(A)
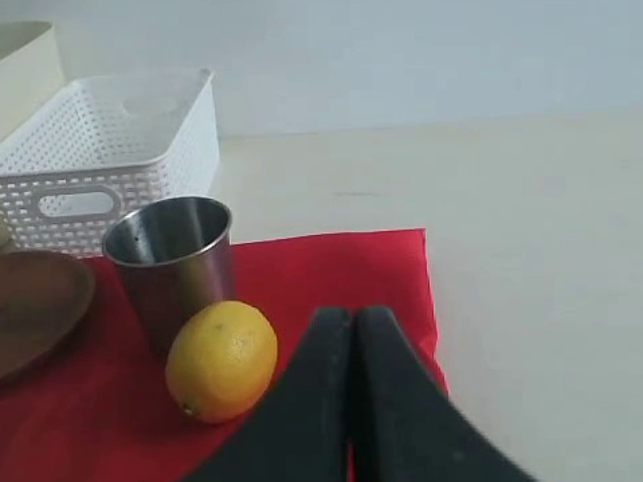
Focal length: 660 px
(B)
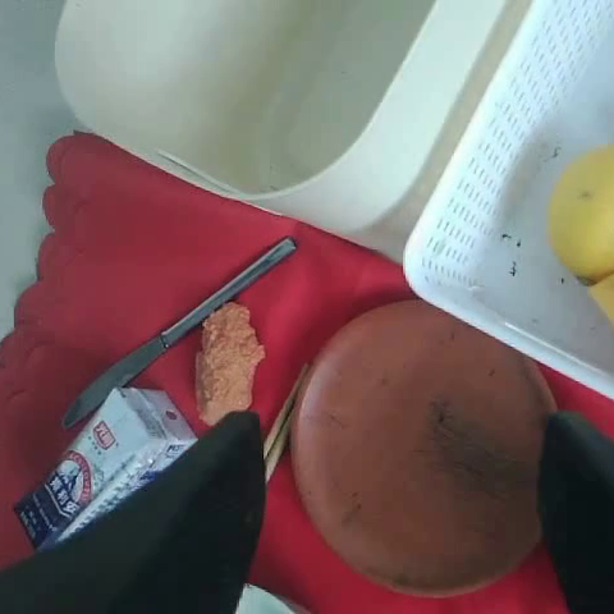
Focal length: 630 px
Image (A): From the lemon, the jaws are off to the right as seen in the photo.
